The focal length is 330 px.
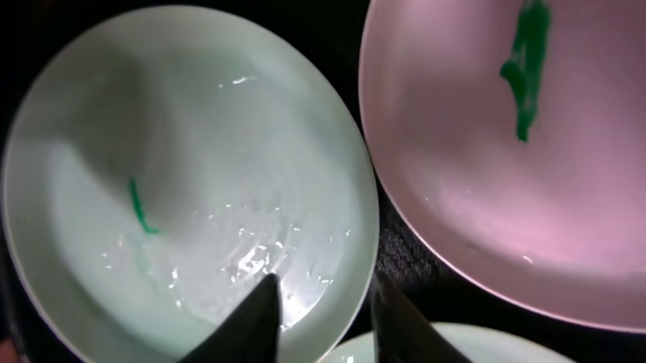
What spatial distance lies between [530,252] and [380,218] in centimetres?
6.7

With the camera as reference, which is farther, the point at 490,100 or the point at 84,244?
the point at 84,244

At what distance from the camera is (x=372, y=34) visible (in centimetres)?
13.0

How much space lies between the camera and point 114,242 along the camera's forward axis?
0.571ft

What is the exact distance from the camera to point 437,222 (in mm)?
146

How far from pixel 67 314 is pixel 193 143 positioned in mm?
114

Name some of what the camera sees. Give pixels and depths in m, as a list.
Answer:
- glossy round mint plate (183, 162): 0.164 m

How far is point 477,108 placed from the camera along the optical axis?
13.6 cm

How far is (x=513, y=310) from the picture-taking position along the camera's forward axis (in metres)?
0.150

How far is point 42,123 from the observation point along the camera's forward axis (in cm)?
16.4

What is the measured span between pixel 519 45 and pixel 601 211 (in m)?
0.075

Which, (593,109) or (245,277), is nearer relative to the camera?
(593,109)

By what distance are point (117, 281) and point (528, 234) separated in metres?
0.207

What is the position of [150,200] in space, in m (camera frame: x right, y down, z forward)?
(-0.087, 0.010, 0.169)

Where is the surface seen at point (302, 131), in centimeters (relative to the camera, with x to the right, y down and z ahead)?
(-0.8, -2.2, 15.2)

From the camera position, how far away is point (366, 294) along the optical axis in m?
0.150

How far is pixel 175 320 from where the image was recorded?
0.571ft

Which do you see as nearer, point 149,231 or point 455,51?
point 455,51
